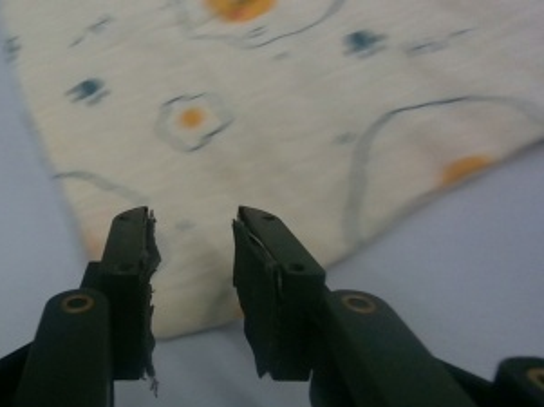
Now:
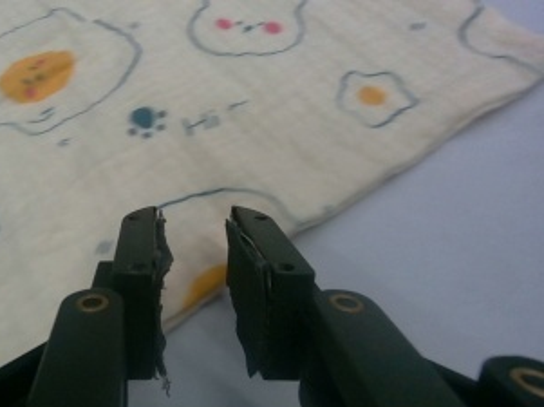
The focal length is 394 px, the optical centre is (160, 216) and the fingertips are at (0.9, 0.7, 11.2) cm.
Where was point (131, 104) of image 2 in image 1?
[346, 27]
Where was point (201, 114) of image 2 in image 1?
[423, 39]
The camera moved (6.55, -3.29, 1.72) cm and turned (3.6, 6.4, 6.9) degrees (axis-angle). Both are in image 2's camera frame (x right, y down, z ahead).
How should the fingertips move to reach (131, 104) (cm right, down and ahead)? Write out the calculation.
Same point in image 1: (346, 27)
Lens distortion: small
Corrected for the turn = (346, 27) rotated by (-3.6, -6.4, -6.9) degrees = (270, 47)
Parallax in x = 270 − 131 = 139 px
Pixels from centre = 270 − 160 = 110 px
Depth = (focal length × move right − pixels from centre × move ahead) ÷ parallax = (394 × 6.55 − 110 × 1.72) ÷ 139 = (2580.7 − 189.2) ÷ 139 = 2391.5 ÷ 139 = 17.2 cm
Right of the camera = (x − centre x) × depth ÷ focal length = (131 − 160) × 17.2 ÷ 394 = -1.3 cm
Down from the camera = (y − centre y) × depth ÷ focal length = (104 − 216) × 17.2 ÷ 394 = -4.9 cm
From the fingertips = (right, down, depth) − fingertips = (-1.3, -4.9, 17.2) − (0.9, 0.7, 11.2) = (-2.2, -5.6, 6.0) cm
Is that point where the fingertips would close? no
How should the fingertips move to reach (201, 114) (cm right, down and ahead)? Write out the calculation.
Same point in image 1: (423, 39)
Lens distortion: small
Corrected for the turn = (423, 39) rotated by (-3.6, -6.4, -6.9) degrees = (339, 53)
Parallax in x = 339 − 201 = 138 px
Pixels from centre = 339 − 160 = 179 px
Depth = (focal length × move right − pixels from centre × move ahead) ÷ parallax = (394 × 6.55 − 179 × 1.72) ÷ 138 = (2580.7 − 307.88) ÷ 138 = 2272.82 ÷ 138 = 16.5 cm
Right of the camera = (x − centre x) × depth ÷ focal length = (201 − 160) × 16.5 ÷ 394 = 1.7 cm
Down from the camera = (y − centre y) × depth ÷ focal length = (114 − 216) × 16.5 ÷ 394 = -4.3 cm
From the fingertips = (right, down, depth) − fingertips = (1.7, -4.3, 16.5) − (0.9, 0.7, 11.2) = (0.8, -5.0, 5.3) cm
Is that point where the fingertips would close? no
